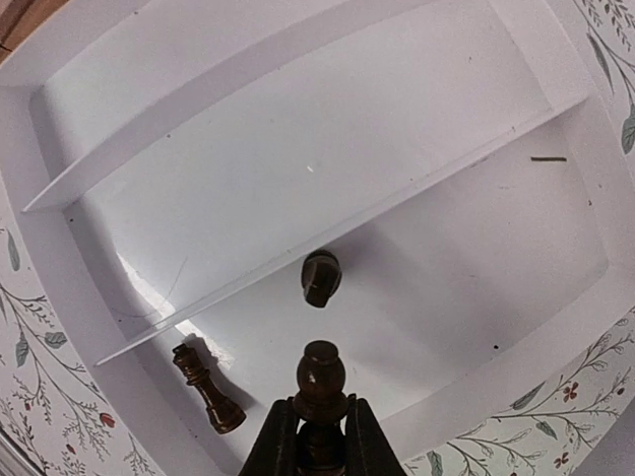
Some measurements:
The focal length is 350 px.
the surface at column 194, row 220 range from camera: 15.3 cm
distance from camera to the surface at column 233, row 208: 15.2 cm
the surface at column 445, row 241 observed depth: 15.2 cm
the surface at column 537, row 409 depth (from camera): 16.3 cm
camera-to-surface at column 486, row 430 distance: 16.4 cm
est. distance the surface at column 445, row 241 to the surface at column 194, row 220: 11.6 cm
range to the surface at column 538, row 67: 13.9 cm
